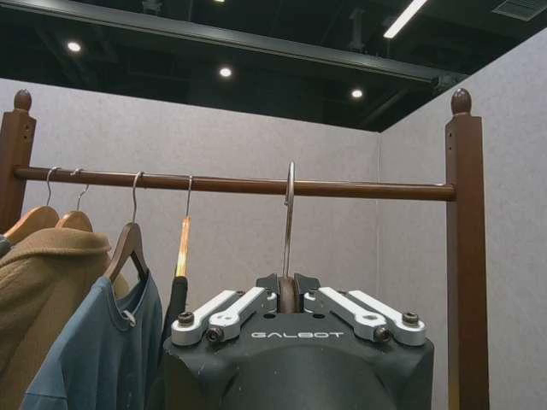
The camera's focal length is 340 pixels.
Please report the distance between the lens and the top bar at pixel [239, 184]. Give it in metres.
It's 0.506 metres away.
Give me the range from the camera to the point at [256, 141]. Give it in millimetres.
Roughly 2242 millimetres from the viewpoint.
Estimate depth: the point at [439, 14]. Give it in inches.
The camera is 133.9 inches from the point at [439, 14].
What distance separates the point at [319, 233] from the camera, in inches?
Its depth is about 88.2 inches.
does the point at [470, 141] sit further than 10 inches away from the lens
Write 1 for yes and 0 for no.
1
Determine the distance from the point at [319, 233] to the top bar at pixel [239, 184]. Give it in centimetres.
Somewhere around 178.6 centimetres.
